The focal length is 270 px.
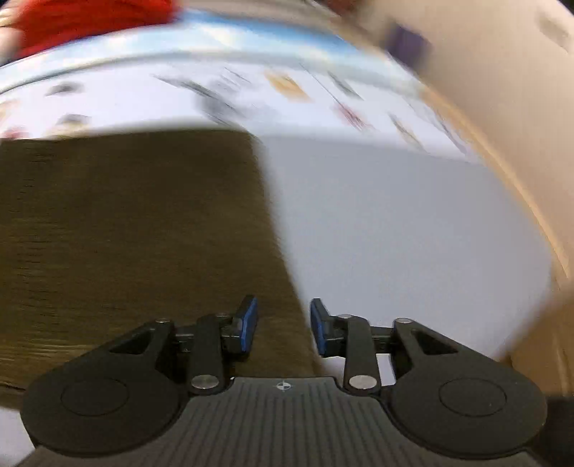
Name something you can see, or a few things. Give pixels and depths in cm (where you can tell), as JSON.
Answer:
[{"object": "pants", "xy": [125, 223]}, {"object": "sheet", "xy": [394, 234], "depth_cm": 29.3}]

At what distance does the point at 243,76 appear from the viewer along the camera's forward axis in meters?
0.452

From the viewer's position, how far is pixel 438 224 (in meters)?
0.332

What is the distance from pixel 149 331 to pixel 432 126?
734 millimetres

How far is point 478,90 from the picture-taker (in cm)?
82.4

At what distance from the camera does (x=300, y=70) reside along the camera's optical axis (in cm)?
54.8

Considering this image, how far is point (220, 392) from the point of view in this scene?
2.11 inches

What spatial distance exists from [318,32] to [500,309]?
1.325 metres

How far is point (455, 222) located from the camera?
1.149 ft

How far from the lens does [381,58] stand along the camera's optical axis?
0.872 m

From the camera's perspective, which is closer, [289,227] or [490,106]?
[289,227]

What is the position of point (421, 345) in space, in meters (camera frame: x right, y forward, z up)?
(0.045, 0.077, -0.034)

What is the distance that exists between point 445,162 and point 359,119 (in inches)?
7.92

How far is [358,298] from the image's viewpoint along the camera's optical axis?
0.229 metres

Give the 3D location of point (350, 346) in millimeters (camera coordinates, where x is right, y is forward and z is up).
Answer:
(19, 75, -32)

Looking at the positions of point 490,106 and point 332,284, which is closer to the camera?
point 332,284

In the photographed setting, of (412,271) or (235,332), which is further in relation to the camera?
(412,271)

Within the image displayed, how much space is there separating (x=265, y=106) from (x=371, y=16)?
49.59 inches
